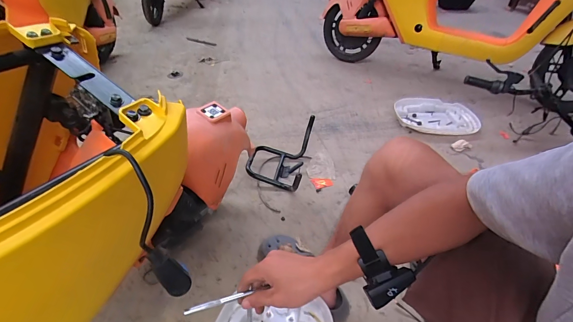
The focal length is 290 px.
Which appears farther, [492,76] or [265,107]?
[492,76]

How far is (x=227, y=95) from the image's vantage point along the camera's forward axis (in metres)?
1.53

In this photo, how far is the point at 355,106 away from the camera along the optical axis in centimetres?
148.7

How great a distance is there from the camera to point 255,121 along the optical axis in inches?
53.24

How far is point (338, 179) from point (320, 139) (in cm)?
25.8

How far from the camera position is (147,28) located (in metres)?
2.39

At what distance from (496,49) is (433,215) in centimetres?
150.6

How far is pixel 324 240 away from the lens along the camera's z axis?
0.86m

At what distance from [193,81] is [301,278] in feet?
5.02

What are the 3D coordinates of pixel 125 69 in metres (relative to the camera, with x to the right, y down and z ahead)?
(-0.989, -0.559, 1.797)

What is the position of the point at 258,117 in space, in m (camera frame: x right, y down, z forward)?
(-0.134, -0.206, 1.388)

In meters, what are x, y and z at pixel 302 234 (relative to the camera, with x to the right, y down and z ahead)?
(0.049, 0.219, 0.875)

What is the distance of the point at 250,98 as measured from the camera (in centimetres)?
149.2

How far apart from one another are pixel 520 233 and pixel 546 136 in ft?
4.59

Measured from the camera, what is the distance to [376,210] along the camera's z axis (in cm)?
51.2

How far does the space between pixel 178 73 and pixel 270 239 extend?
1309 mm

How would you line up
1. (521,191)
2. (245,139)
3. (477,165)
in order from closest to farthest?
(521,191), (245,139), (477,165)

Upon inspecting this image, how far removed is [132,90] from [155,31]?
91.4 centimetres

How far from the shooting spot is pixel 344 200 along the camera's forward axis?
0.98 m

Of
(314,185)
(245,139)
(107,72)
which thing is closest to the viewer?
(245,139)

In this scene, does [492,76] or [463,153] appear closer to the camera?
[463,153]

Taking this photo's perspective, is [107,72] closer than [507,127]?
No

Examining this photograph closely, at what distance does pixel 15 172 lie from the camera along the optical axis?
478 mm
